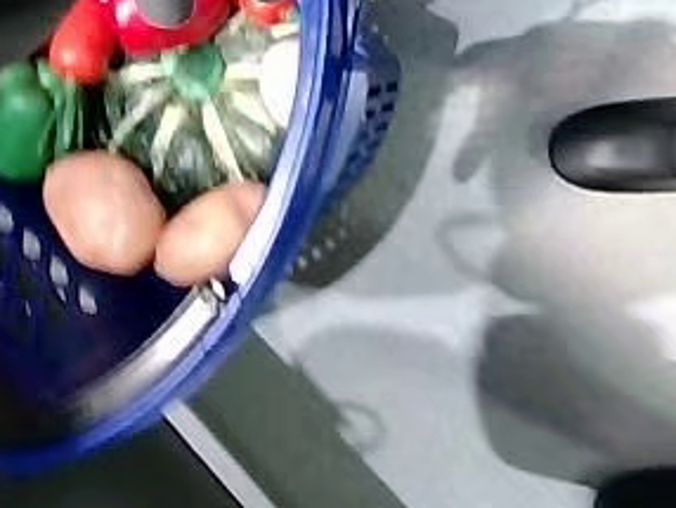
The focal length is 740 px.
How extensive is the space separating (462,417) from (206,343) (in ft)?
1.42

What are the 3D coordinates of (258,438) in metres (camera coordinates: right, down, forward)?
(-0.083, 0.184, 0.777)

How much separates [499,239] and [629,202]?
0.369 feet

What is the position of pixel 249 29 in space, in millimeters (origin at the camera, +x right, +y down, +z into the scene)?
(-63, -152, 498)

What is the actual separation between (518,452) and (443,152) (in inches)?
10.98

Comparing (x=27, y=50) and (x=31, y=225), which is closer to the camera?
(x=27, y=50)

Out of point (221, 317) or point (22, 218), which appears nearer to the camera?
point (221, 317)

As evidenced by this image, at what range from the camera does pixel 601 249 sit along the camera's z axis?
2.171ft

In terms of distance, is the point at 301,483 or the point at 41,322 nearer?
the point at 41,322

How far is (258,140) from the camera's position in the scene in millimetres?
495

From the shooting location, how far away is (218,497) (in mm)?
650

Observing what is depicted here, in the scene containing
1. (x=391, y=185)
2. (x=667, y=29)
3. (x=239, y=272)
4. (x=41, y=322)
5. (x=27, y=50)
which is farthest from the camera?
(x=391, y=185)

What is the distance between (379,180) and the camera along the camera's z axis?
0.71 metres

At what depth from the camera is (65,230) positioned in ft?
1.67

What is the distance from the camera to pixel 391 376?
745 mm

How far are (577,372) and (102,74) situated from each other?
0.47m

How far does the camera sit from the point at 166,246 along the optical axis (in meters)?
0.49

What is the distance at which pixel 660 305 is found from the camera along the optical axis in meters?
0.66

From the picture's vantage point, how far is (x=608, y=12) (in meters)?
0.63

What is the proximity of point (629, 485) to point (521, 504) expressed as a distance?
99 millimetres

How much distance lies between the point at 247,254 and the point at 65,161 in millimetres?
248

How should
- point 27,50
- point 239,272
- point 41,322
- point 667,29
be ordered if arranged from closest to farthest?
point 27,50, point 239,272, point 41,322, point 667,29

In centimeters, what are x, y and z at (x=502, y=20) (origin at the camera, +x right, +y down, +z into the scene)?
(14.2, -20.5, 65.2)
